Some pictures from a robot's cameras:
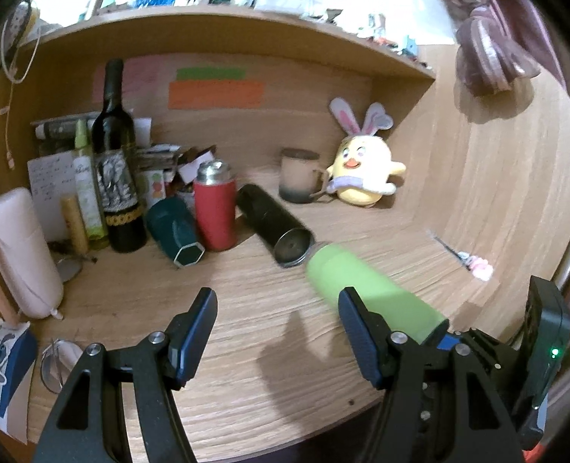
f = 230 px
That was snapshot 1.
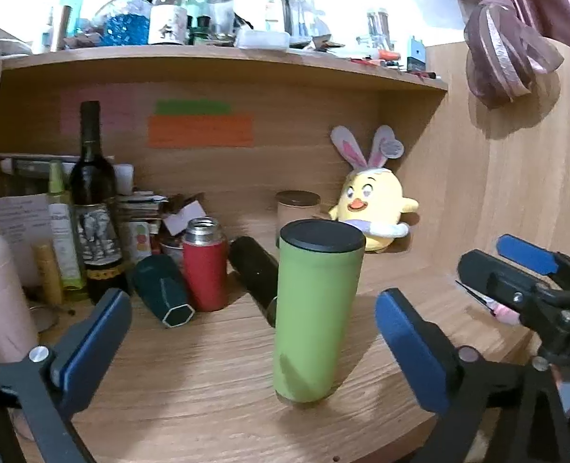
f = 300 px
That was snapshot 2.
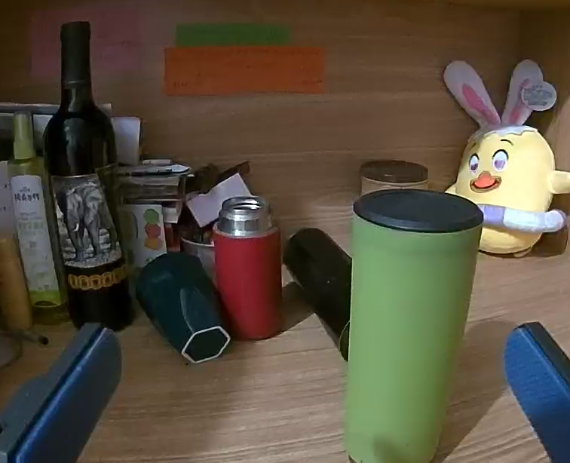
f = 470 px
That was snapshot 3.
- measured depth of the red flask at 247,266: 40.1 centimeters
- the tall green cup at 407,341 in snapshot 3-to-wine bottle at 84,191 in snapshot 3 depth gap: 16.1 centimeters
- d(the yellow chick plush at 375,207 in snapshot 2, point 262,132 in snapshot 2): 27.5 centimeters
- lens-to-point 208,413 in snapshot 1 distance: 13.6 centimeters
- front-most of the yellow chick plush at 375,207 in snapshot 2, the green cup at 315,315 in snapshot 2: the green cup
